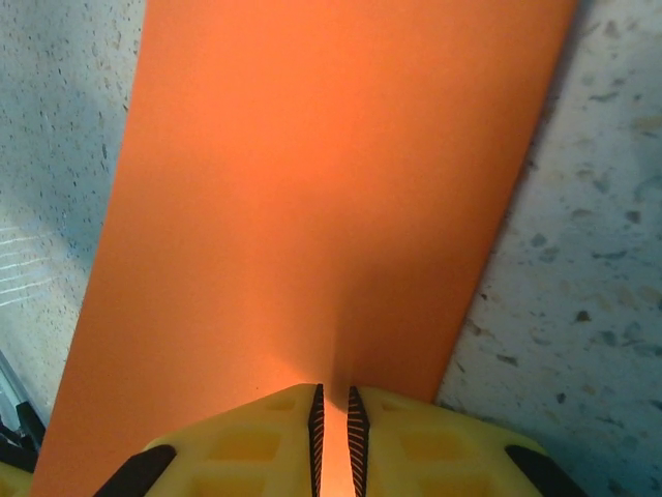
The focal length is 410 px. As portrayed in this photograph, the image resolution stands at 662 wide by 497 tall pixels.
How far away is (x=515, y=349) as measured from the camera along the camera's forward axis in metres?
0.066

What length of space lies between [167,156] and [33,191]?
15.8 centimetres

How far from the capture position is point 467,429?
0.068 meters

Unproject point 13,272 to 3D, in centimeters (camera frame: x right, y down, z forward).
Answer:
(-24.6, 1.6, 30.9)

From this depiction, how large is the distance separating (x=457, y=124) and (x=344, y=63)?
0.025 meters

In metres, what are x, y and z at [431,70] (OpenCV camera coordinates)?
(0.016, -0.028, 0.063)

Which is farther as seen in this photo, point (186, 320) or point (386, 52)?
point (186, 320)

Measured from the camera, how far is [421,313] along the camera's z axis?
0.075 meters

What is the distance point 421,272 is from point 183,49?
0.081 meters

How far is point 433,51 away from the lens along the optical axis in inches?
2.45

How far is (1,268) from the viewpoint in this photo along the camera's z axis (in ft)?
1.110

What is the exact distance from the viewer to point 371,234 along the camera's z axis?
0.078 meters

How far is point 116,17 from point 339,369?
12.1 cm

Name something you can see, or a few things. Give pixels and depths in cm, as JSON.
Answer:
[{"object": "paper", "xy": [331, 176], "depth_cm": 8.1}]

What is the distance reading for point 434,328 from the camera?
0.074 m

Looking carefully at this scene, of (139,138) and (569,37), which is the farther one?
(139,138)

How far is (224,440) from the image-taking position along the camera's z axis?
67 mm

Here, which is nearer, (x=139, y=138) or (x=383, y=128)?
(x=383, y=128)
